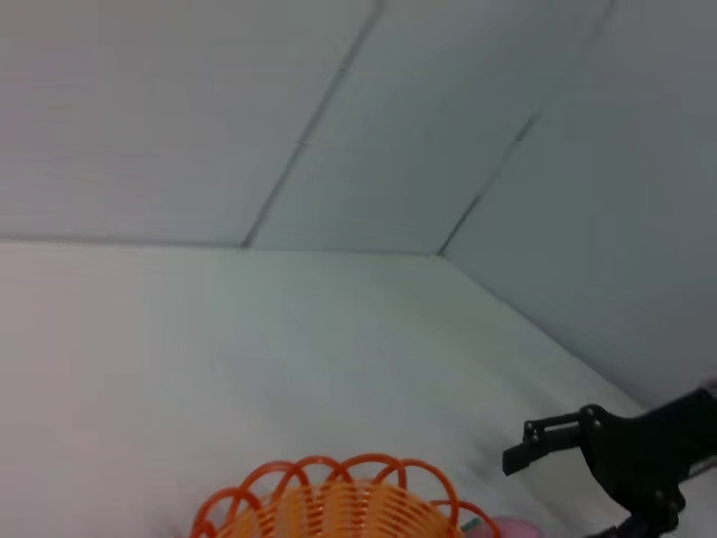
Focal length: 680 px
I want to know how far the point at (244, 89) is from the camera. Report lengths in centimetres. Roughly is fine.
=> 46 centimetres, roughly.
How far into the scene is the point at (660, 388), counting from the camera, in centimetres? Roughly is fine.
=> 76 centimetres.
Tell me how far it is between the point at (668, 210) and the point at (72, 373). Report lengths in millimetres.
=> Just about 632 millimetres.
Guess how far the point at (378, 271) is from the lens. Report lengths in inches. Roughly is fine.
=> That's 28 inches.
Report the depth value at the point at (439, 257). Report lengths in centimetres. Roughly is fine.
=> It's 86 centimetres away.
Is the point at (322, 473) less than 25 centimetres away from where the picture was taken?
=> no
